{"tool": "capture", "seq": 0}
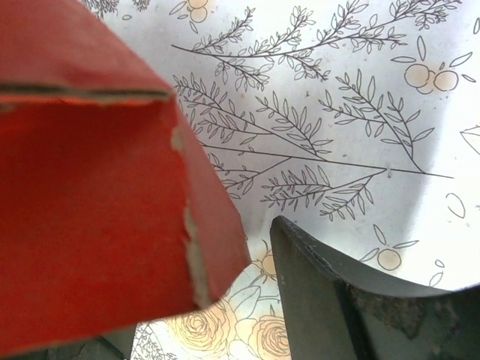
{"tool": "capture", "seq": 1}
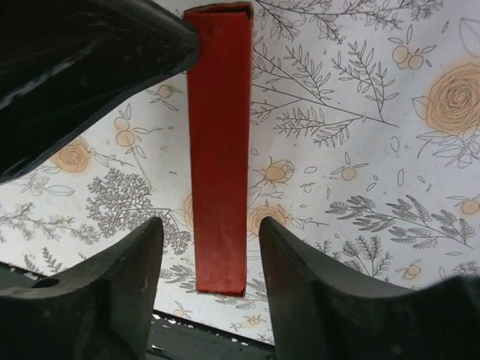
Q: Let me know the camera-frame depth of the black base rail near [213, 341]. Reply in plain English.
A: From the lens, the black base rail near [213, 341] is about 0.284 m away.
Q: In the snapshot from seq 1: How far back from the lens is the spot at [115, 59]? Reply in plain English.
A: The estimated depth of the spot at [115, 59] from the camera is 0.094 m.
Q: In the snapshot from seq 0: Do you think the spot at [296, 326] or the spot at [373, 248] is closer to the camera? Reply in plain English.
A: Of the spot at [296, 326] and the spot at [373, 248], nearest the camera position is the spot at [296, 326].
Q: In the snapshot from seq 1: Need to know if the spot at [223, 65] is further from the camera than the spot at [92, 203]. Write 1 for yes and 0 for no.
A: 0
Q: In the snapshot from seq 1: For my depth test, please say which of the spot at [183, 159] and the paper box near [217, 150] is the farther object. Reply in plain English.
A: From the camera's viewpoint, the farther of the spot at [183, 159] and the paper box near [217, 150] is the spot at [183, 159].
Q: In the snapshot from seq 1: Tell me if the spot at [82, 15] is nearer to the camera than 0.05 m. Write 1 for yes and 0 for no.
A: 0
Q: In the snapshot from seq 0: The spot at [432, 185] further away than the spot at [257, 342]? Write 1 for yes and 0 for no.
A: 0
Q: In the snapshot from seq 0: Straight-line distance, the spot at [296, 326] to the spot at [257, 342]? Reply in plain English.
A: A straight line from the spot at [296, 326] to the spot at [257, 342] would be 0.063 m long.
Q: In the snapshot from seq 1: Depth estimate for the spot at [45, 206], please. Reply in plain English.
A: Looking through the camera, the spot at [45, 206] is about 0.230 m away.
